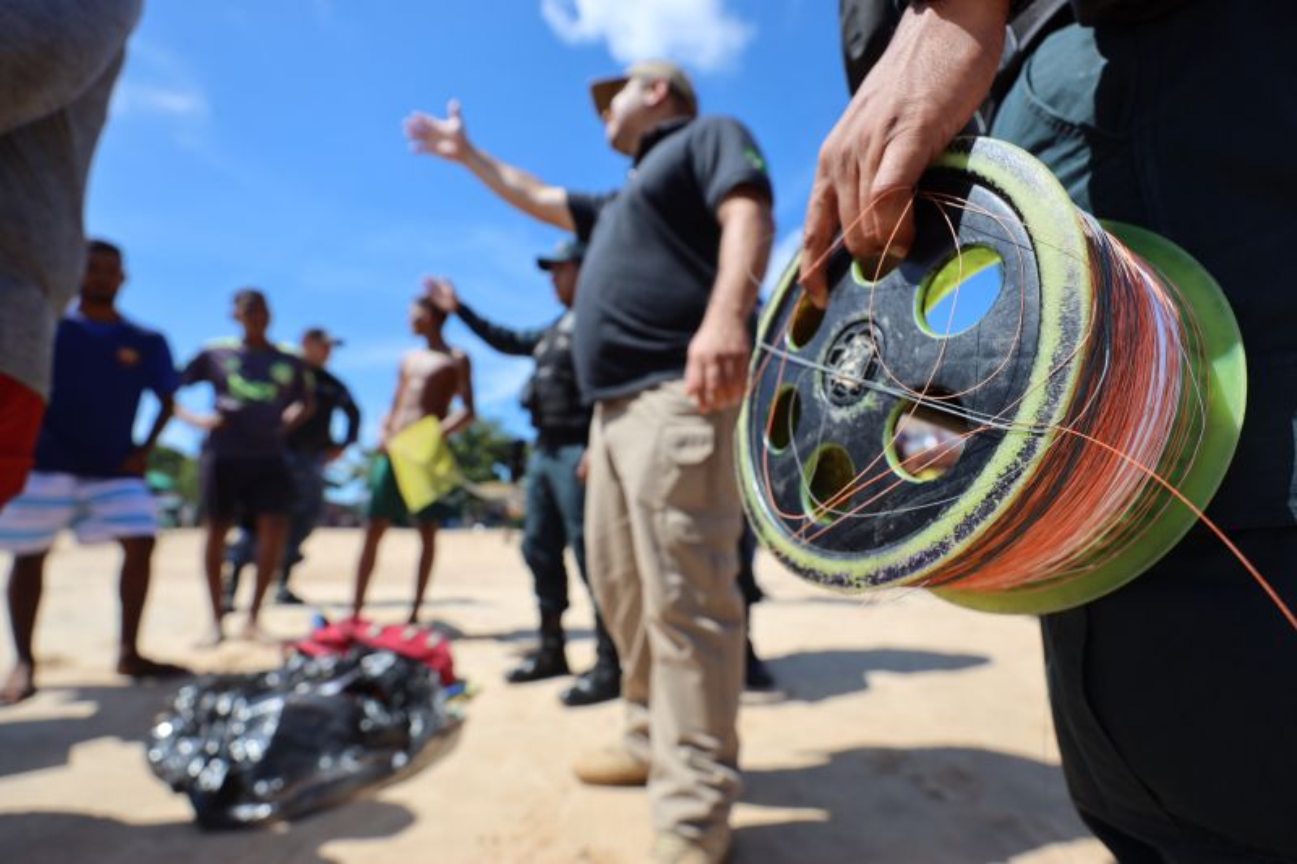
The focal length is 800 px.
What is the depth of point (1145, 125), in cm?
81.3
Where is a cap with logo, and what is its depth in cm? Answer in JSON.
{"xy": [650, 75], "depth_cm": 198.9}
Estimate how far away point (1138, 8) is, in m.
0.82
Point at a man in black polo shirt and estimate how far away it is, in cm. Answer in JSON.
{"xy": [659, 425], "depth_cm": 157.3}
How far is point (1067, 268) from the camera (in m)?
0.73
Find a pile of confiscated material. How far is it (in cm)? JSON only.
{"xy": [310, 725], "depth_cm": 188.3}
